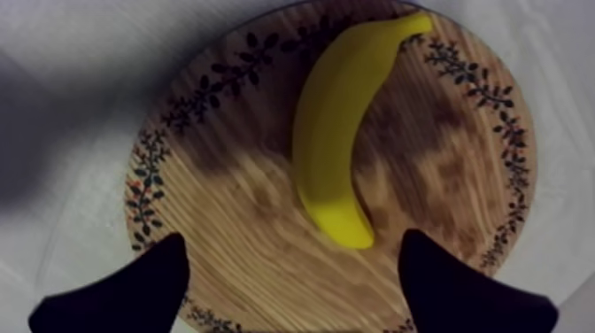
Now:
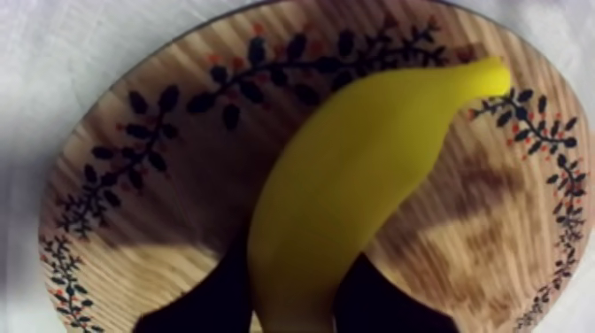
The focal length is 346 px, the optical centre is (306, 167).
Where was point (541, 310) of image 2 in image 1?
[502, 251]
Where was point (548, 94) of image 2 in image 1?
[489, 67]
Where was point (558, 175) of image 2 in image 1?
[501, 127]
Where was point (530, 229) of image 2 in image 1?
[485, 168]
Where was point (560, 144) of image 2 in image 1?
[501, 103]
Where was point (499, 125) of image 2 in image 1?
[456, 83]
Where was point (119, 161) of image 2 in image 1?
[228, 75]
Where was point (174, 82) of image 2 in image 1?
[276, 31]
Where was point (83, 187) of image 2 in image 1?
[195, 91]
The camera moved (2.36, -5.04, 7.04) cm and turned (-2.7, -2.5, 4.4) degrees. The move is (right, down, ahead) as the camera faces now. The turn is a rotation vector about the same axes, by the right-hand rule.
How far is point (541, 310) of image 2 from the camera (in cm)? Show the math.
Same point in image 1: (502, 251)
Lens distortion: too large to triangulate
Estimated depth ≈ 17.9 cm
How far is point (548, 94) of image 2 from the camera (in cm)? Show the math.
Same point in image 1: (489, 67)
Lens distortion: too large to triangulate
Estimated depth ≈ 10.2 cm
